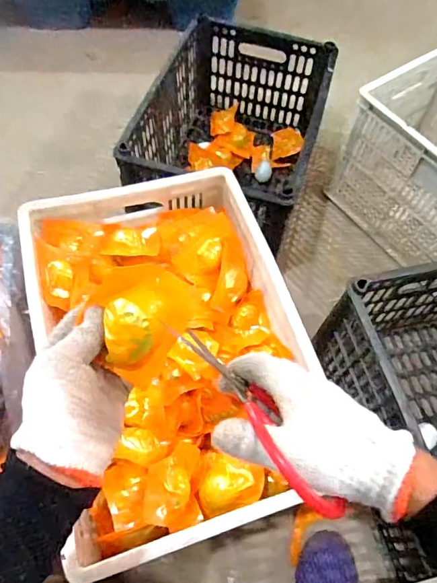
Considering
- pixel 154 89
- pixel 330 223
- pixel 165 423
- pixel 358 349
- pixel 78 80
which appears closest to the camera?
pixel 165 423

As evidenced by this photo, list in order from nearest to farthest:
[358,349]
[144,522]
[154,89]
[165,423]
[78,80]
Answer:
[144,522] < [165,423] < [358,349] < [154,89] < [78,80]

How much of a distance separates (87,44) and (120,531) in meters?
1.18

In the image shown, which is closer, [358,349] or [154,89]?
[358,349]

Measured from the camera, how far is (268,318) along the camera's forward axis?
2.009ft

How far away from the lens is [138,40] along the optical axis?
1.17 meters

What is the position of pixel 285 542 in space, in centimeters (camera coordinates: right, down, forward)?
(10.0, 37.4, 66.5)

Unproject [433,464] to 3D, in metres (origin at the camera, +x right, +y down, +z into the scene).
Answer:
(0.143, 0.114, 0.296)

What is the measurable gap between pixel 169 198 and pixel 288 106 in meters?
0.51

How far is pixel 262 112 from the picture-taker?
1063mm

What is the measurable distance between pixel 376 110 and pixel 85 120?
69.9cm

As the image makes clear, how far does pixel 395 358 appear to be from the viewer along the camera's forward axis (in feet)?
2.65

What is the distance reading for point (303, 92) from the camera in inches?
39.24

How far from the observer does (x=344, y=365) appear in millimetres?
710

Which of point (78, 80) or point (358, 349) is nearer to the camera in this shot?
point (358, 349)

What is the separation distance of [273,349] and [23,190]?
675mm

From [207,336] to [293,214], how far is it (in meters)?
0.48

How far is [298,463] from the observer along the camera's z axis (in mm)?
295

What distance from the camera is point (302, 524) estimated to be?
672 millimetres

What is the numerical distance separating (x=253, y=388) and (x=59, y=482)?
0.15m

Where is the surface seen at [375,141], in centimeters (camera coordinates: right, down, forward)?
(29.1, -27.8, 82.5)

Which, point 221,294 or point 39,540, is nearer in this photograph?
point 39,540

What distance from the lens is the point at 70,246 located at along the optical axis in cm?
64.4
